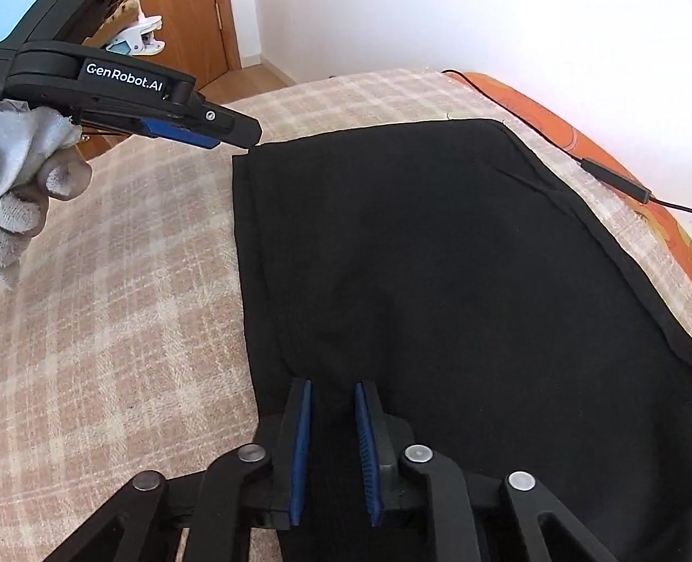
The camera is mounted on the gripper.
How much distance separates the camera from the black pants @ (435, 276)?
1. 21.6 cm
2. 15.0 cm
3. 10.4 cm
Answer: 2. 15.0 cm
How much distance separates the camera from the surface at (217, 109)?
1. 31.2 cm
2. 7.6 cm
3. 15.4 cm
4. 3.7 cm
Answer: 3. 15.4 cm
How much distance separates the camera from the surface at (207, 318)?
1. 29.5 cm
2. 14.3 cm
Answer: 2. 14.3 cm
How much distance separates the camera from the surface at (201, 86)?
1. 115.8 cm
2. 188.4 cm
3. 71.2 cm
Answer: 1. 115.8 cm
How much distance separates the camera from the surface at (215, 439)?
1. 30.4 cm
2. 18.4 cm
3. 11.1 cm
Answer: 3. 11.1 cm
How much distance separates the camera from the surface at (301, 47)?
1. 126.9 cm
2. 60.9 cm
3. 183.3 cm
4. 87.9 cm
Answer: 4. 87.9 cm
